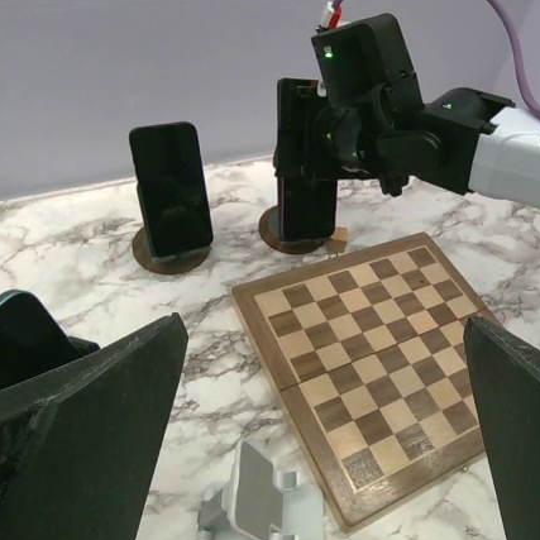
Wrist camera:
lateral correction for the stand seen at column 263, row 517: left: 0.06 metres
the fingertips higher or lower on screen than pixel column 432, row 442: higher
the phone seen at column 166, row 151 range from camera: 0.53 metres
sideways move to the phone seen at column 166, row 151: left: 0.19 metres
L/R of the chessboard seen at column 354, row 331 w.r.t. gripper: right
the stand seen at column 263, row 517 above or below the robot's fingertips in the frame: below
